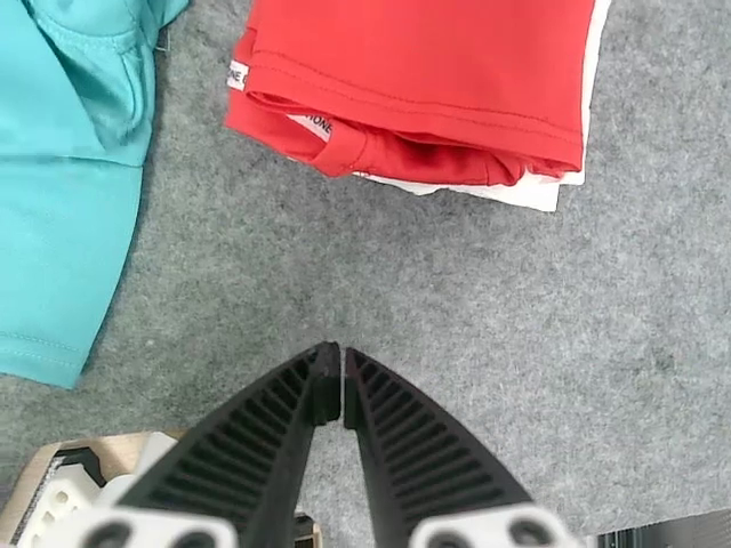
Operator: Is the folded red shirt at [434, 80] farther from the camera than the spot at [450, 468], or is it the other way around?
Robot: the folded red shirt at [434, 80]
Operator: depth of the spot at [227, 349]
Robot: roughly 24.5 centimeters
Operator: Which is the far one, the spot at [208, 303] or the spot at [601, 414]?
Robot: the spot at [601, 414]
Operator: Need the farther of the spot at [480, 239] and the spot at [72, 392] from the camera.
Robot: the spot at [480, 239]
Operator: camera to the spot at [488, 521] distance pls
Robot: roughly 7.5 centimeters
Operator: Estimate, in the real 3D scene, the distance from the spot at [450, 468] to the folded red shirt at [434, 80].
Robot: roughly 16.2 centimeters
